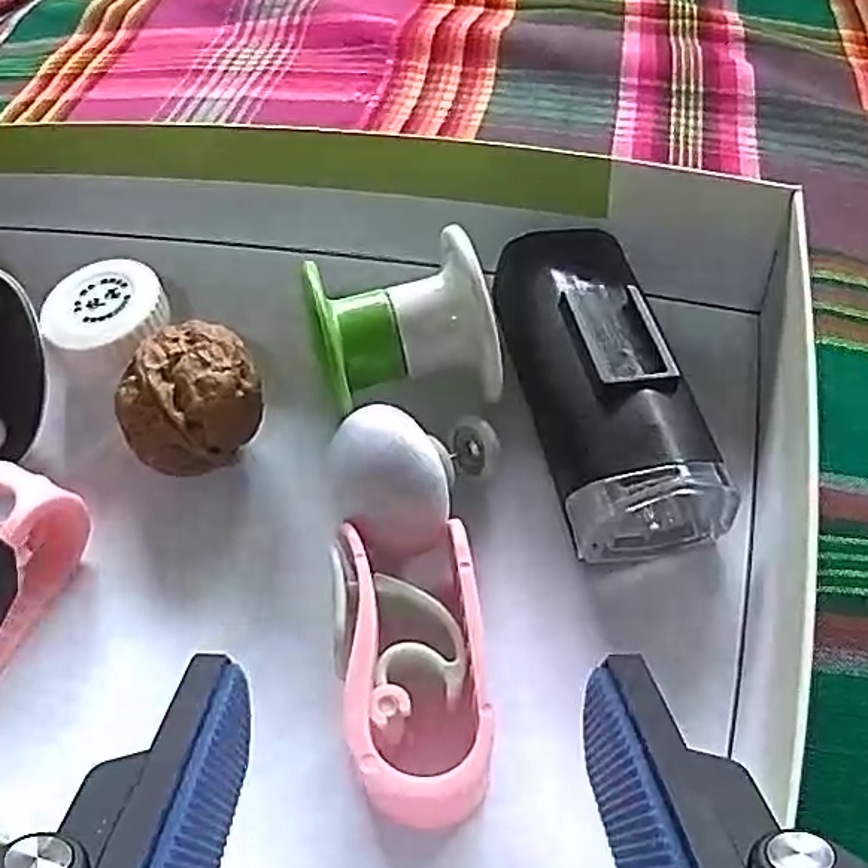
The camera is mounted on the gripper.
Question: Give the white ball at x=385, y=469's coordinates in the camera frame, in inches, with axes x right, y up, z forward.
Answer: (-0.1, -0.1, 5.7)

